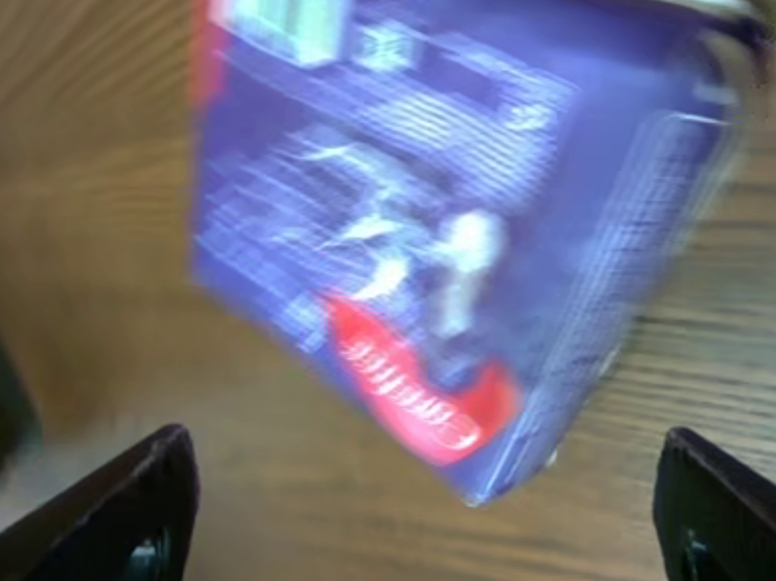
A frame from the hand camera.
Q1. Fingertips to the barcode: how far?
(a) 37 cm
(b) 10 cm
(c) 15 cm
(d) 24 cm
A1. (b)

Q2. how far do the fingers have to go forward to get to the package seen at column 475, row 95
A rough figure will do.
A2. 5 cm.

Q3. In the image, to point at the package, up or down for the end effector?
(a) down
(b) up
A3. (b)

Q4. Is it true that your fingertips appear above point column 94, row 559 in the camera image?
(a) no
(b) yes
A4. (b)

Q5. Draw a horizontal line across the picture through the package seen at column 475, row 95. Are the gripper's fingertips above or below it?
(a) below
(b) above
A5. (a)

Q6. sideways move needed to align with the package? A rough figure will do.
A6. 1 cm right.

